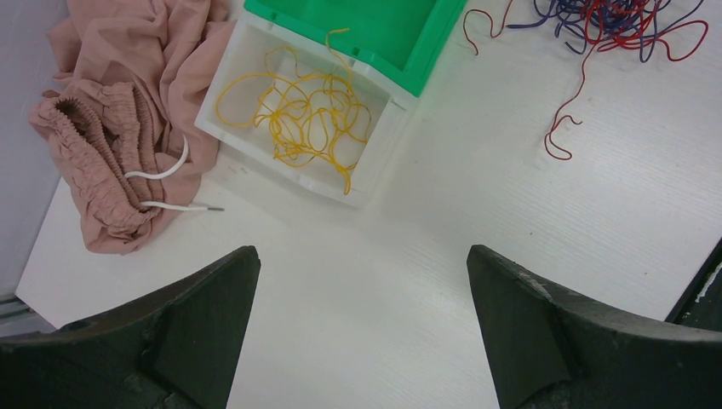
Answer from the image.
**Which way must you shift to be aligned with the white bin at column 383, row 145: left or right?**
right

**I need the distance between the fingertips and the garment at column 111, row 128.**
around 40.7 cm

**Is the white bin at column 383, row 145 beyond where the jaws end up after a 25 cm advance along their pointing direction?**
no

